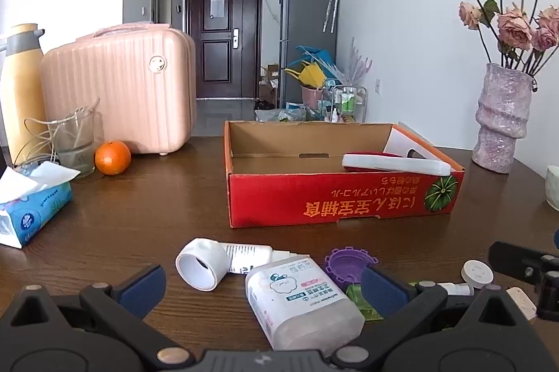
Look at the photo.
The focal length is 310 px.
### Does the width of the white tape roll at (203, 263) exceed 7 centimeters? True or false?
false

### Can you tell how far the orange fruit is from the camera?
46.2 centimeters

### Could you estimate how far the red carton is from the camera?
33.1 centimeters

